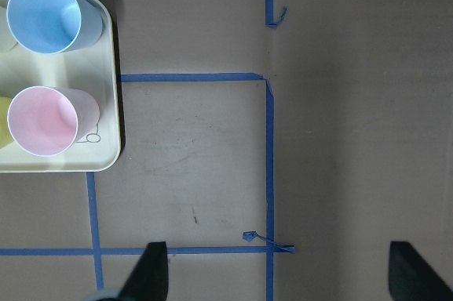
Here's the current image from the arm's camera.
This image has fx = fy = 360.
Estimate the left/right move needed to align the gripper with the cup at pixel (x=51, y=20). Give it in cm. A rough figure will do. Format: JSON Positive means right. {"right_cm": -26}
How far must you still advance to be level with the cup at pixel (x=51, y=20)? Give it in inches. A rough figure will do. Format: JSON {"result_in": 11}
